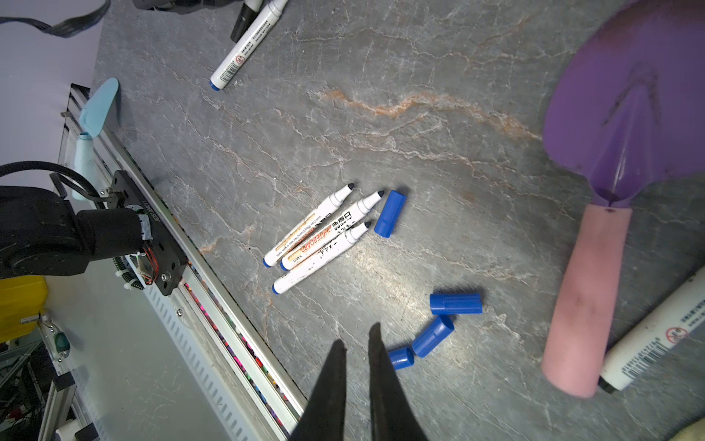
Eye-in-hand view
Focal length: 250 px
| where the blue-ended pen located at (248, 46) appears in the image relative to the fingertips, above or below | above |
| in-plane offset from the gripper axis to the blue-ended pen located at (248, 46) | left: 10.8 centimeters; up: 11.6 centimeters |
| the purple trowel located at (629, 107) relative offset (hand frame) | right: 13.4 centimeters; up: 7.6 centimeters; forward: 6.5 centimeters |
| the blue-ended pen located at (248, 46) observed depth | 25.4 centimeters |
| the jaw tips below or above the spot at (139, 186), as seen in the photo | below |
